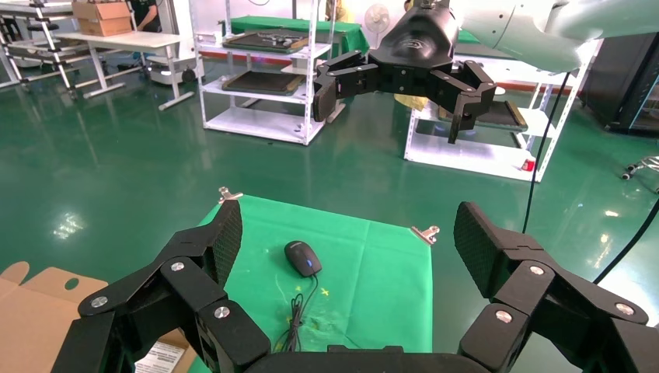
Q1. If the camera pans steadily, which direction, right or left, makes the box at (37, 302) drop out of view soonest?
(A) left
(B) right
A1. B

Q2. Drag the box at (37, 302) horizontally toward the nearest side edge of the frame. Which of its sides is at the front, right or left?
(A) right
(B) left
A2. B

